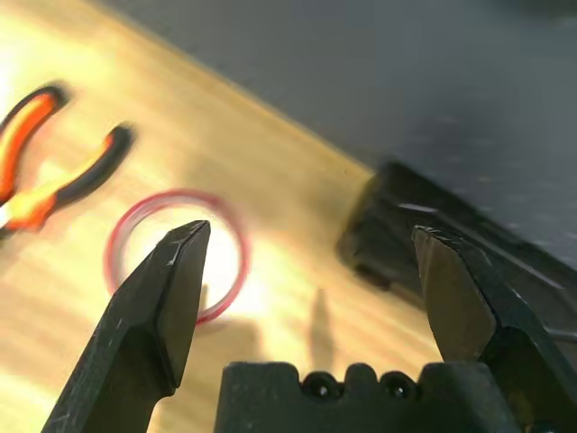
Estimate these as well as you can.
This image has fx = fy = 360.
(1) How far away does the spot at pixel (50, 90) sit from the point where this was shot? I need it in centimetres.
Solution: 24.4
(2) How far away does the spot at pixel (191, 44) sit from the point where this was shot? I need it in centimetres.
Solution: 26.5
(3) How far away does the spot at pixel (198, 366) sit from the point where this was shot? I need it in centimetres.
Solution: 22.4
